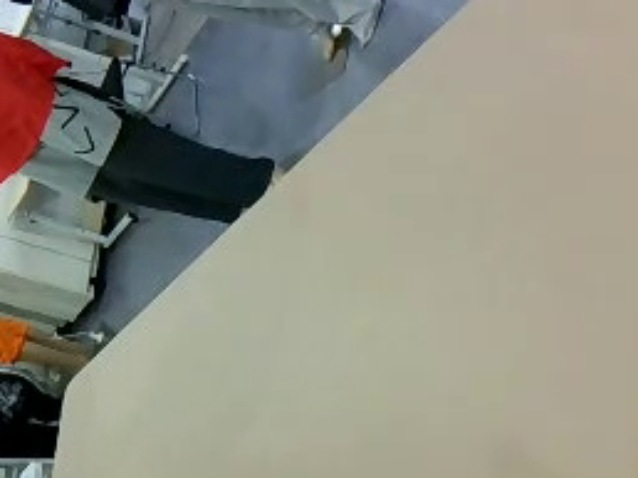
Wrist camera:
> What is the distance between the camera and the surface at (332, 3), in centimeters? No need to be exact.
265 centimeters.
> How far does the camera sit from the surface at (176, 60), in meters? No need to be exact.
4.38 meters.
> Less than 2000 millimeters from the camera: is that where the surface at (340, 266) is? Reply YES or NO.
YES.
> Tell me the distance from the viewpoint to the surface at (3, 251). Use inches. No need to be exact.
147 inches.
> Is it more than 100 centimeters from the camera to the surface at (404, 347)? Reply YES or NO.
NO.
